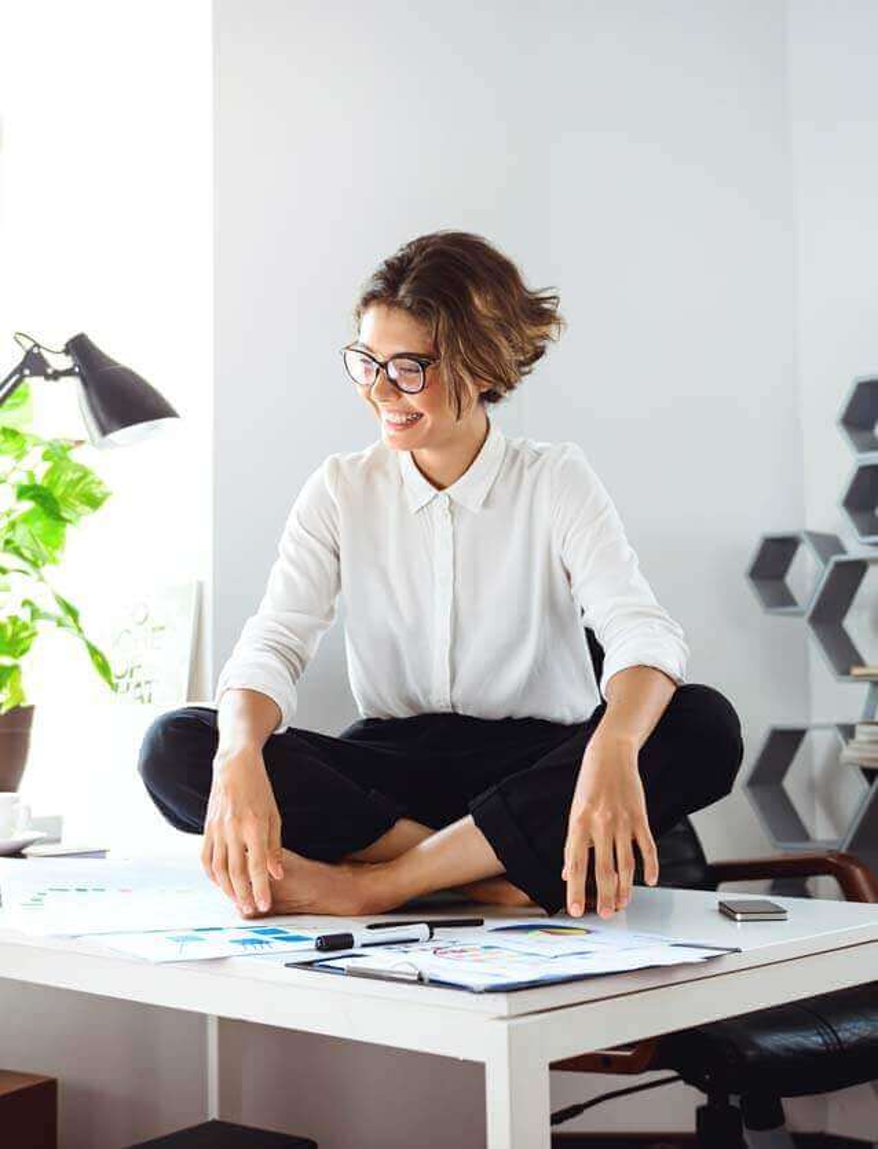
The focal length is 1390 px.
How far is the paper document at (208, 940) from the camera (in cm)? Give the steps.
Edges: (89, 941), (328, 931)
Real size across the view ≈ 21.3 cm
Size in the image = √((328 − 89)² + (941 − 931)²) = 239 px
Distance = focal length × real size / size in the image = 1390 × 21.3 / 239 = 123.9 cm
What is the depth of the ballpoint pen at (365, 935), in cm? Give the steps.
Edges: (313, 943), (431, 930)
Real size across the view ≈ 10.5 cm
Size in the image = √((431 − 313)² + (943 − 930)²) = 119 px
Distance = focal length × real size / size in the image = 1390 × 10.5 / 119 = 122.6 cm
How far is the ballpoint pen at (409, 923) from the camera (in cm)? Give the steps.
Edges: (366, 927), (484, 922)
Real size across the view ≈ 11.4 cm
Size in the image = √((484 − 366)² + (927 − 922)²) = 118 px
Distance = focal length × real size / size in the image = 1390 × 11.4 / 118 = 134.3 cm
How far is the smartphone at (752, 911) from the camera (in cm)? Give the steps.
Edges: (718, 910), (785, 909)
Real size across the view ≈ 6.8 cm
Size in the image = √((785 − 718)² + (910 − 909)²) = 67 px
Distance = focal length × real size / size in the image = 1390 × 6.8 / 67 = 141.1 cm
